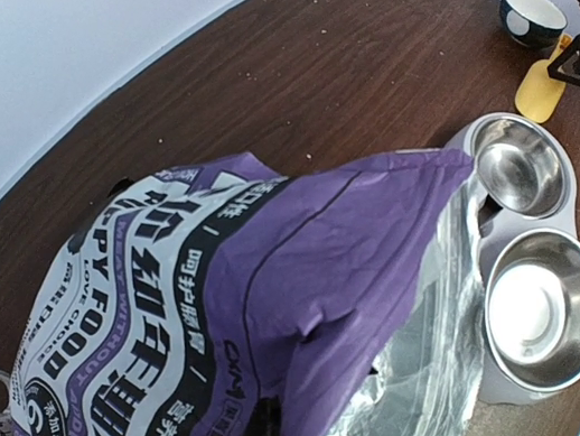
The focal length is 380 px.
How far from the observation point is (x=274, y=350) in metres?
0.091

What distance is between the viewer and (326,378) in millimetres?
75

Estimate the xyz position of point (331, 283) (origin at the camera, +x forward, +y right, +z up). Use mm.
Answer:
(92, 10, -16)

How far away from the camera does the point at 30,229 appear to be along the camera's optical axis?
0.388 m

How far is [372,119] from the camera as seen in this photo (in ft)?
1.393

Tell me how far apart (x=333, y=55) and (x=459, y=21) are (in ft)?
0.776

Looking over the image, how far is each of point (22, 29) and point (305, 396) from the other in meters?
0.495

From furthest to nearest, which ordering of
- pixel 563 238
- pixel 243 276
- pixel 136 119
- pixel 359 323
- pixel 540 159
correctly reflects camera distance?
pixel 136 119 → pixel 540 159 → pixel 563 238 → pixel 243 276 → pixel 359 323

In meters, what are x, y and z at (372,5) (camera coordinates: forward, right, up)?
(0.529, 0.134, 0.339)

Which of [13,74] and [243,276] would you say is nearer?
[243,276]

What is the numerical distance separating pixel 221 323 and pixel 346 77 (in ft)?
1.372

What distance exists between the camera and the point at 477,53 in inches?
18.67

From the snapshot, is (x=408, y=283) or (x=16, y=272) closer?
(x=408, y=283)

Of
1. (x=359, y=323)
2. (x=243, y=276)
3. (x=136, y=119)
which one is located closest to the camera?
(x=359, y=323)

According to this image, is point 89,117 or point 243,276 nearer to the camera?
point 243,276

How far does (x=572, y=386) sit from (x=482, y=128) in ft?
0.928

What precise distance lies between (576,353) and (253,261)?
0.325 metres

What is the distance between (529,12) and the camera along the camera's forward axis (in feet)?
1.484

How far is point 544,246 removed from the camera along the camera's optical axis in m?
0.286

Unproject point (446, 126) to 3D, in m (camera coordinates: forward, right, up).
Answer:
(0.417, 0.187, 0.110)

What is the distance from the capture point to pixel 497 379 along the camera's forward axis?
0.824ft

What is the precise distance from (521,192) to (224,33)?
1.495 feet

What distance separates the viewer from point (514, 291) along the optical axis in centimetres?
29.7
